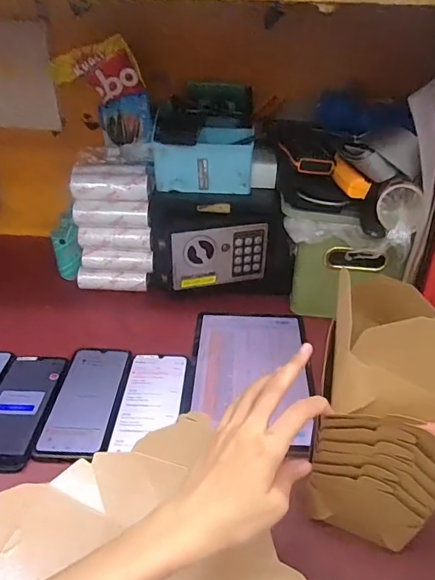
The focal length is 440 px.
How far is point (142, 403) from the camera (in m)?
0.542
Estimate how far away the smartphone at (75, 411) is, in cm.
54.1
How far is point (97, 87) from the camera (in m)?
0.662
